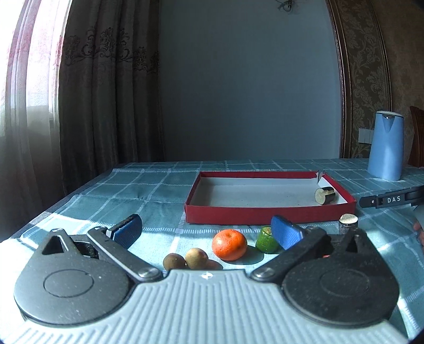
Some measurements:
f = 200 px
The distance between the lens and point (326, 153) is 111.4cm.
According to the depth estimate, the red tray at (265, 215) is 29.8cm from the camera.
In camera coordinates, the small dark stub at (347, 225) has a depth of 23.1cm.
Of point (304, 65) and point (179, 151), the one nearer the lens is point (304, 65).
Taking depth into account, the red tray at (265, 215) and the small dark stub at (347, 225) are 13.5cm apart.
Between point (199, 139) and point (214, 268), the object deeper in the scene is point (199, 139).
